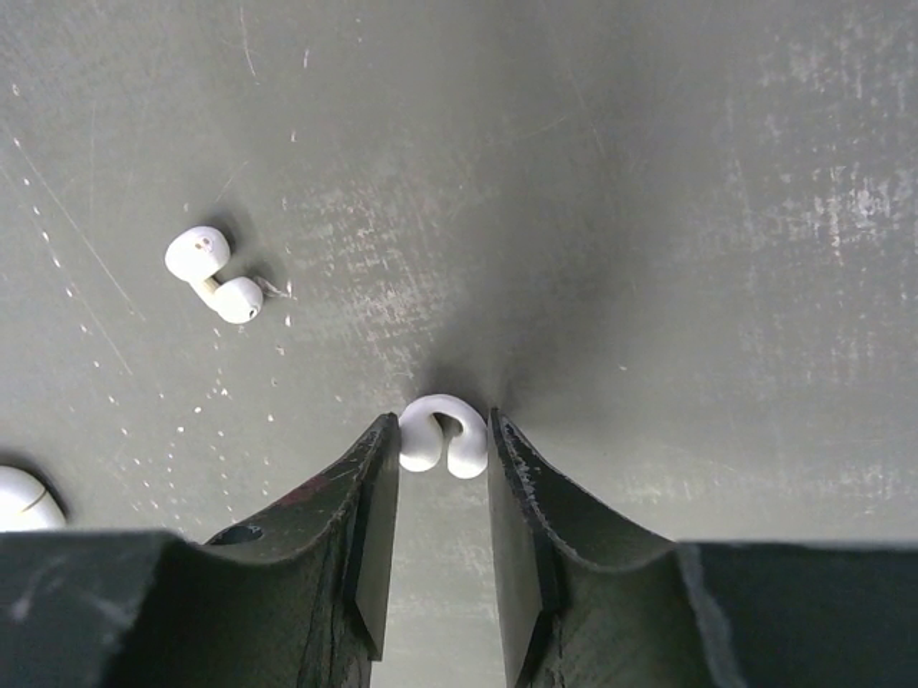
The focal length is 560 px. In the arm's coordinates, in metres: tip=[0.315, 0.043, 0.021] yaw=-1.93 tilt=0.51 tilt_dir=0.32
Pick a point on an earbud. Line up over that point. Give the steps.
Earbud: at (198, 251)
Spot straight below the gripper: (451, 414)
Error right in the image: about -0.066 m
Error up in the image: about 0.042 m
Image right, in the arm's axes = (cos(yaw), sin(yaw)) = (cos(-1.93), sin(-1.93)) = (-0.352, -0.936)
Image up, in the arm's axes = (-sin(yaw), cos(yaw)) = (0.936, -0.352)
Move = error right * image right + error up * image up = -0.066 * (-0.352, -0.936) + 0.042 * (0.936, -0.352) = (0.063, 0.047) m
Goal = tip + move = (0.315, 0.043) + (0.063, 0.047) = (0.378, 0.090) m
Distance to move = sqrt(0.063^2 + 0.047^2) = 0.079 m
Lined up to begin with (within 0.02 m)? 0.079 >= 0.02, so no
